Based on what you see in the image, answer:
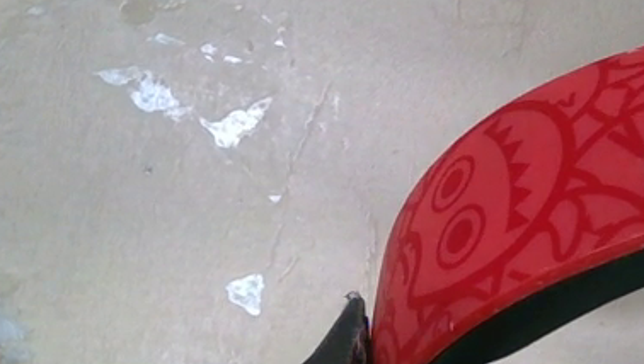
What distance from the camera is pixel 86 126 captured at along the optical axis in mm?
330

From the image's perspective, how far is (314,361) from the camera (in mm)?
112

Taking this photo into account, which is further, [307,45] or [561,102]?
[307,45]

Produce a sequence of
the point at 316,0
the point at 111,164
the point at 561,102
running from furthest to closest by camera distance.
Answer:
the point at 111,164 → the point at 316,0 → the point at 561,102

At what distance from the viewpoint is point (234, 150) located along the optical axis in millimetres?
317

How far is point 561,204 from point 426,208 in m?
0.03

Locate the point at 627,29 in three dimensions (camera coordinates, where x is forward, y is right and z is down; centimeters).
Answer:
(28.2, 12.4, -6.2)

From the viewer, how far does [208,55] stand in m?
0.32

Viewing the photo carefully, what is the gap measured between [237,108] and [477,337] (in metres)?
0.23

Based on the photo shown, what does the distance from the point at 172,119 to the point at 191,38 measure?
0.115 feet

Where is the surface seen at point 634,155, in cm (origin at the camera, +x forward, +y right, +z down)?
(8.3, 3.7, -0.3)

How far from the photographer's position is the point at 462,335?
3.65 inches

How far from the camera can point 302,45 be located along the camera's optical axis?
1.015 feet

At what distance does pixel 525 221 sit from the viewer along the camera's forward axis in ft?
0.29

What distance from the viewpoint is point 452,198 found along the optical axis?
4.03 inches

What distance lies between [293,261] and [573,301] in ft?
0.75

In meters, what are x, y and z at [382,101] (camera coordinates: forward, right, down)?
(0.304, 0.026, -0.033)

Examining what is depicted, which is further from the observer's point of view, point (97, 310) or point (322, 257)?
point (97, 310)

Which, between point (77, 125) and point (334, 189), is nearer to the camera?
point (334, 189)

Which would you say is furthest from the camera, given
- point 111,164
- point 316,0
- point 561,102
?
point 111,164

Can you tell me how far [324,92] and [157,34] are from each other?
0.07 metres

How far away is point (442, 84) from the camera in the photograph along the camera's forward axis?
298 millimetres
